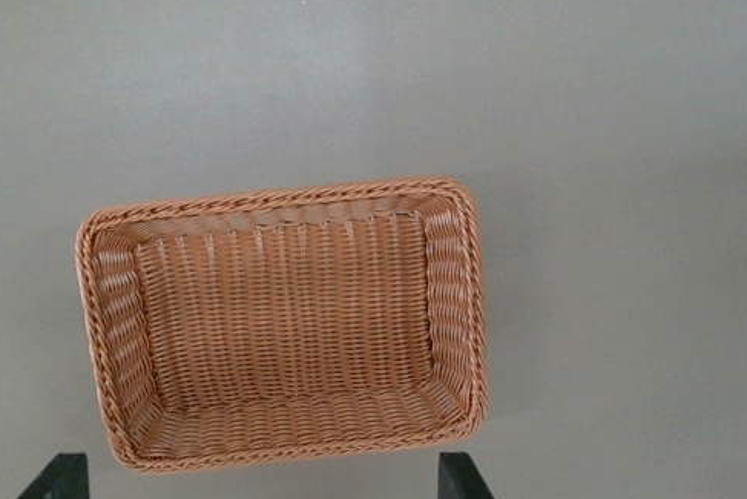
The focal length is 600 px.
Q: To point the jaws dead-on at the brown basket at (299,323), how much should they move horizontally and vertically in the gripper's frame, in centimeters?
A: 0.7 to the right, 5.3 down
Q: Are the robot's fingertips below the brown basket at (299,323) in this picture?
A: yes
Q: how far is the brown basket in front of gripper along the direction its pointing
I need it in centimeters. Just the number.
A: 41.0
